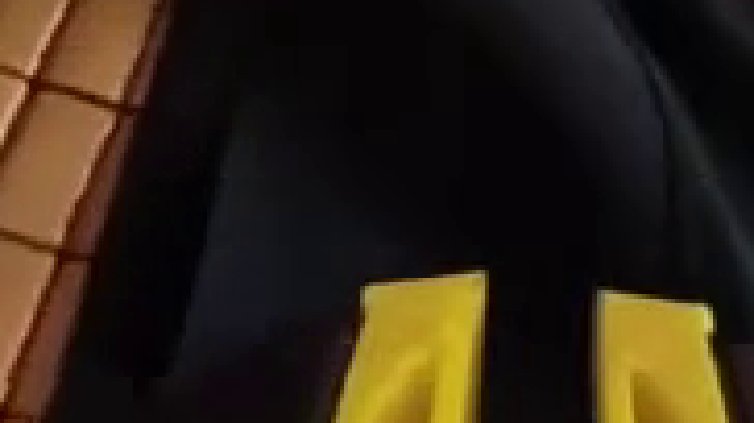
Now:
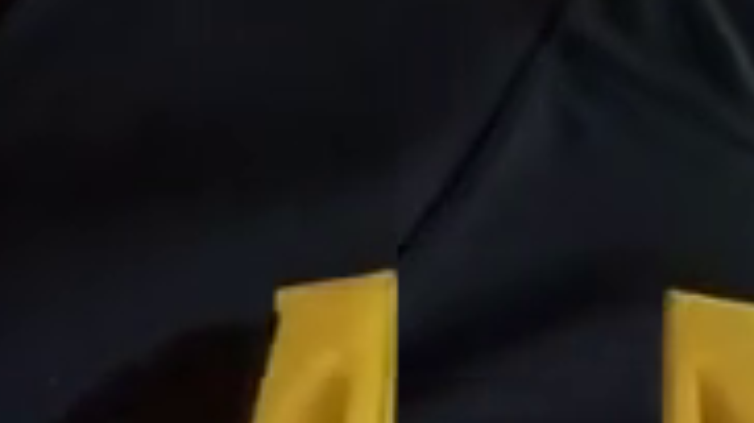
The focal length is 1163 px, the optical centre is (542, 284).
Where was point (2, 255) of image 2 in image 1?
out of view
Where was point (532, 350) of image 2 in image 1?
out of view
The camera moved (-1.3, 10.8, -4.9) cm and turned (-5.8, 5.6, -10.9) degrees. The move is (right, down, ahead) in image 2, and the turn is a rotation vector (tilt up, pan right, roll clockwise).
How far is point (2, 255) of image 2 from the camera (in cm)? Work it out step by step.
Same point in image 1: out of view, so can't triangulate
Depth ≈ 24.4 cm
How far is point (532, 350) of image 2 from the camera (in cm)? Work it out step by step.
Same point in image 1: out of view, so can't triangulate
Depth ≈ 28.9 cm
